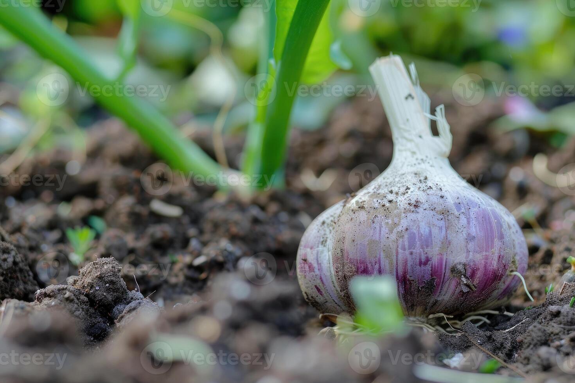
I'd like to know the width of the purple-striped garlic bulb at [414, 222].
5.0 cm
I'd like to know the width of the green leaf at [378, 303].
0.9 cm
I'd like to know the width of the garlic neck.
1.2 cm
